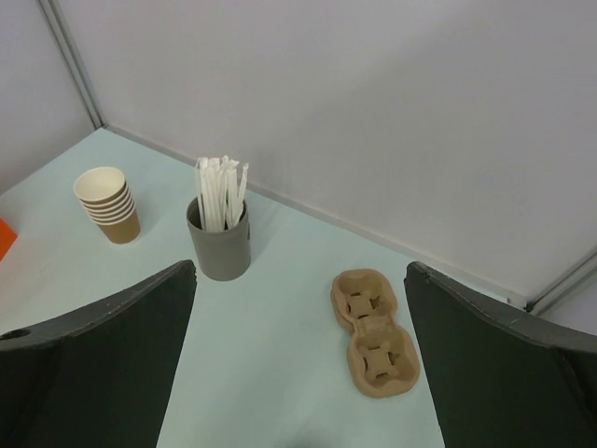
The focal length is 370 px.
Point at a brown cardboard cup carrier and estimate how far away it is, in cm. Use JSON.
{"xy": [375, 330], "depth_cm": 60.5}
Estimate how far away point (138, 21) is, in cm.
72.4
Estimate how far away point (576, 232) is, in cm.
61.0
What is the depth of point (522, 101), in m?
0.510
